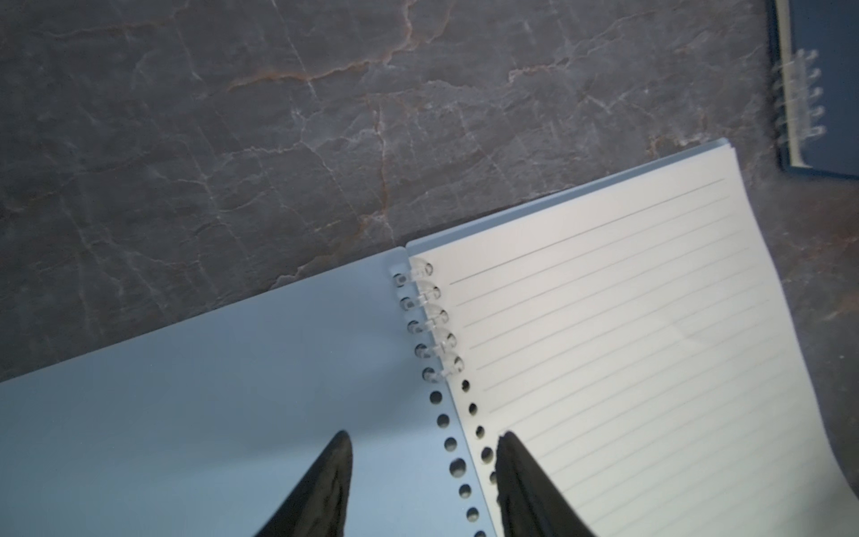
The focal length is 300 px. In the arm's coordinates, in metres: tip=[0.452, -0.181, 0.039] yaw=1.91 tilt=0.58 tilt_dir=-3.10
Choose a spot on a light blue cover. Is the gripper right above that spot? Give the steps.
Light blue cover: at (165, 435)
Going straight down, the gripper lands at: (413, 405)
Error right in the image: about -0.093 m
Error up in the image: about -0.005 m
Image right, in the arm's axes = (cos(yaw), sin(yaw)) = (cos(1.91), sin(1.91)) = (-0.333, 0.943)
Image up, in the arm's axes = (-sin(yaw), cos(yaw)) = (-0.943, -0.333)
Move = error right * image right + error up * image up = -0.093 * (-0.333, 0.943) + (-0.005) * (-0.943, -0.333) = (0.036, -0.086) m
Goal = tip + move = (0.452, -0.181) + (0.036, -0.086) = (0.488, -0.267) m
Distance to move = sqrt(0.036^2 + (-0.086)^2) = 0.093 m
Lined up (within 0.02 m)? 0.093 >= 0.02, so no
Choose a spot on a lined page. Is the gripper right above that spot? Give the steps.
Lined page: at (627, 347)
Going straight down, the gripper lands at: (413, 405)
Error right in the image: about 0.103 m
Error up in the image: about 0.019 m
Image right, in the arm's axes = (cos(yaw), sin(yaw)) = (cos(1.91), sin(1.91)) = (-0.333, 0.943)
Image up, in the arm's axes = (-sin(yaw), cos(yaw)) = (-0.943, -0.333)
Move = error right * image right + error up * image up = 0.103 * (-0.333, 0.943) + 0.019 * (-0.943, -0.333) = (-0.052, 0.091) m
Goal = tip + move = (0.452, -0.181) + (-0.052, 0.091) = (0.400, -0.090) m
Distance to move = sqrt((-0.052)^2 + 0.091^2) = 0.105 m
Lined up (within 0.02 m)? 0.105 >= 0.02, so no
